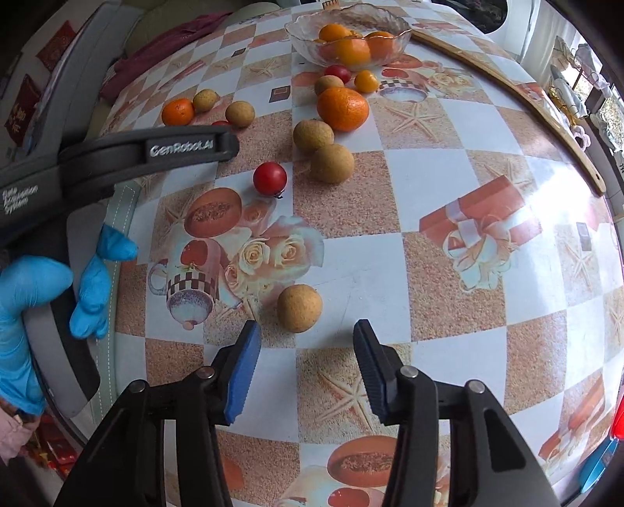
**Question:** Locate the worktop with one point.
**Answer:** column 448, row 187

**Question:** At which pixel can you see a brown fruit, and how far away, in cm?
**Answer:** column 299, row 307, 12 cm

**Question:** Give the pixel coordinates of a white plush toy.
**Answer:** I don't see the white plush toy anywhere in the frame.

